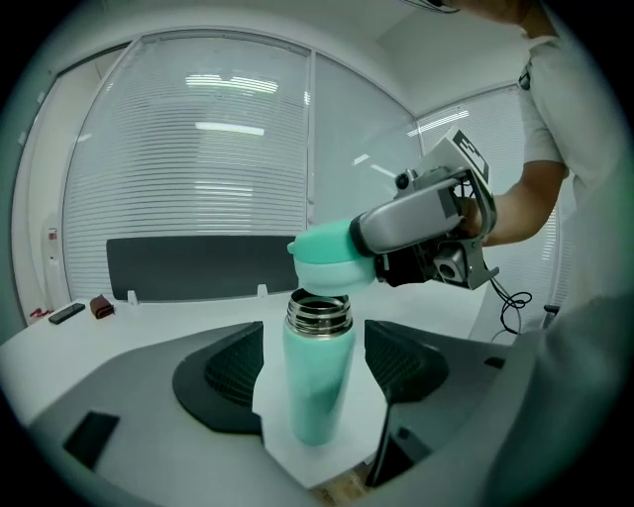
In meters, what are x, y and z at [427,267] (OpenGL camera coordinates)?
(0.122, -0.018, -0.142)

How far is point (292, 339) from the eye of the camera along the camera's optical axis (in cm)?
10.5

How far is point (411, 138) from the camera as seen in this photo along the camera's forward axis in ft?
3.627

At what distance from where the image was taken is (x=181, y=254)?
1.414 ft

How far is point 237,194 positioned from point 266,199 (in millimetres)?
122

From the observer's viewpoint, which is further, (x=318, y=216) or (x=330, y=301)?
(x=318, y=216)

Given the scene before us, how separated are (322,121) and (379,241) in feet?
3.052

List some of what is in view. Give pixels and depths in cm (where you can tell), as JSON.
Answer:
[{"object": "teal bottle", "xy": [315, 391]}, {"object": "teal lid", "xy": [329, 260], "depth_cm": 8.1}]

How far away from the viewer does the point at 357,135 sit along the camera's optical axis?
2.588 feet

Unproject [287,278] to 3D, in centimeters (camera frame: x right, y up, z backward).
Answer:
(-12.4, -11.9, -63.5)

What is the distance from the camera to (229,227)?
533mm

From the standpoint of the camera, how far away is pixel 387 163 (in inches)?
36.93

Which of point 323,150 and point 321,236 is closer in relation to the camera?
point 321,236

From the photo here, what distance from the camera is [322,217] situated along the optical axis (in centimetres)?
72.7

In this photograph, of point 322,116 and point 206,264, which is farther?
point 322,116

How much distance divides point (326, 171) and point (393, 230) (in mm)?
755

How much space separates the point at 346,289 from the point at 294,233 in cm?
59.9

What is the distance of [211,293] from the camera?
49.5 cm
